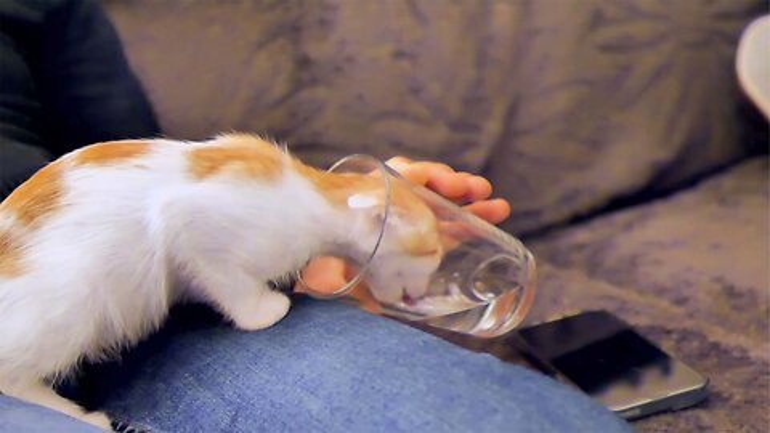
What's the z-distance of the black smartphone from the camera?
Answer: It's roughly 31.8 inches from the lens.
What's the z-distance of the clear glass tumbler from the camera?
Answer: It's roughly 27.4 inches from the lens.
will need to grip the clear glass tumbler, how wide is it
Answer: It measures about 2.5 inches.
How far would I have to move to get from the black smartphone located at (611, 364) to the clear glass tumbler located at (430, 258) in a straight line?
Answer: About 6.6 inches.
I need the length of the clear glass tumbler.
Answer: I'd guess 4.8 inches.
